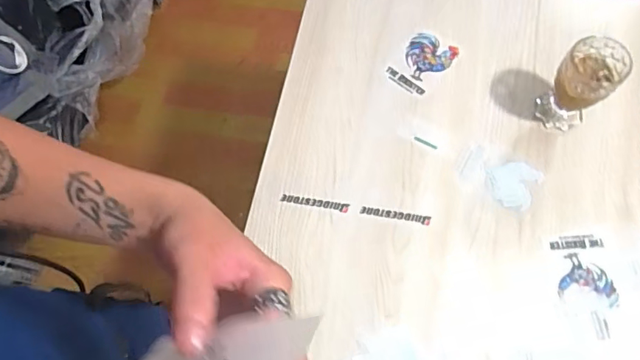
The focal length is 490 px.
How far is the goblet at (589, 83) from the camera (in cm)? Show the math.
Opposite edges: (543, 126), (624, 45)
Physical size ≈ 15.5 cm
Size in the image = √((624 − 543)² + (126 − 45)²) = 115 px
Distance = focal length × physical size ÷ size in the image = 490 × 15.5 ÷ 115 = 66.0 cm
